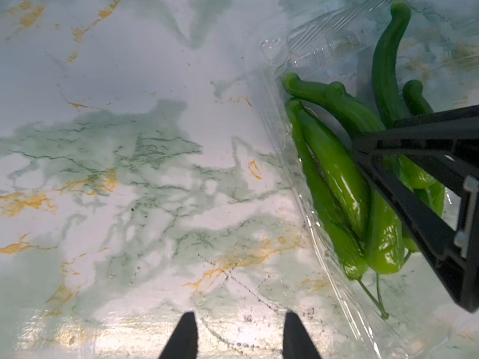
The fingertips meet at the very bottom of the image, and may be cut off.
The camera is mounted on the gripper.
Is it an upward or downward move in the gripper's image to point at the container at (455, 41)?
up
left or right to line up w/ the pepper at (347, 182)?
right
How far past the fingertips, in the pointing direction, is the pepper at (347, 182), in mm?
94
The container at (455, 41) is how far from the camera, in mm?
224
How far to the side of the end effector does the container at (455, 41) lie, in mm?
154 to the right
